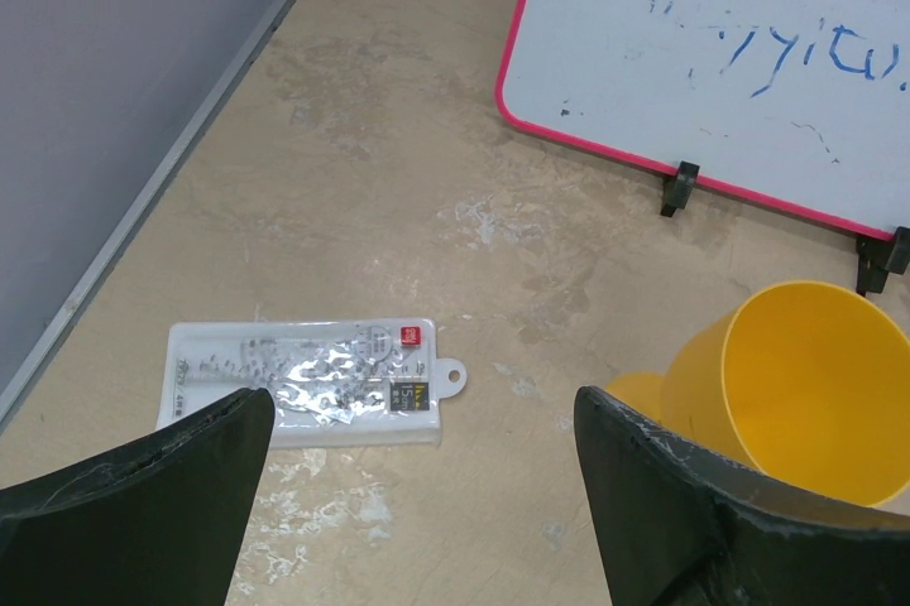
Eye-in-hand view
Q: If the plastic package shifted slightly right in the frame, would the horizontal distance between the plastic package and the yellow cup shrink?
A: yes
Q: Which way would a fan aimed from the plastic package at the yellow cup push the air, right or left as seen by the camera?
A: right
